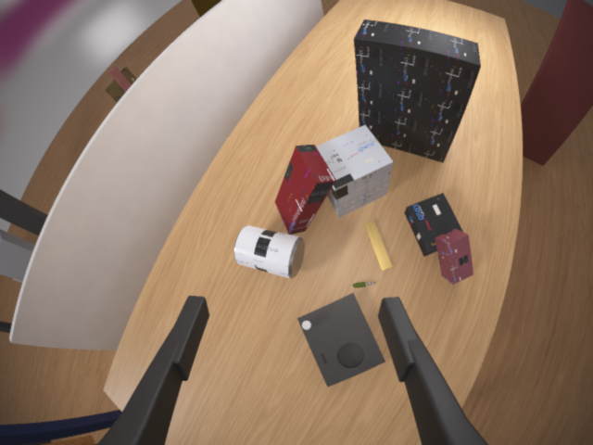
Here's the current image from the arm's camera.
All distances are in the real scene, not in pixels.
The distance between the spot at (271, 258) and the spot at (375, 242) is 191 millimetres.
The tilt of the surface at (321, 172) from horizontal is 31 degrees.
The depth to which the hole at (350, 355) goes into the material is 15 millimetres.
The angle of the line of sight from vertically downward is 24 degrees.
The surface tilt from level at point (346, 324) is 0 degrees.
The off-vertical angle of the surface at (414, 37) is 90 degrees.
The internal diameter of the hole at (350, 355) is 44 millimetres.
